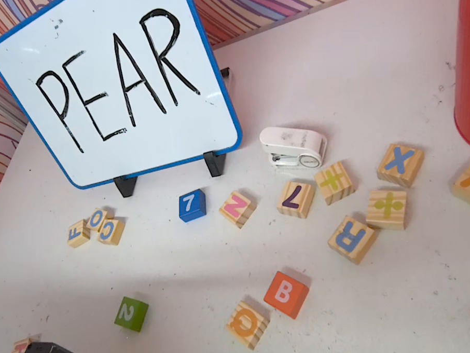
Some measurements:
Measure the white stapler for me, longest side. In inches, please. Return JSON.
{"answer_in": 2.6}
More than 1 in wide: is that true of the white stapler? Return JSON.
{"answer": true}
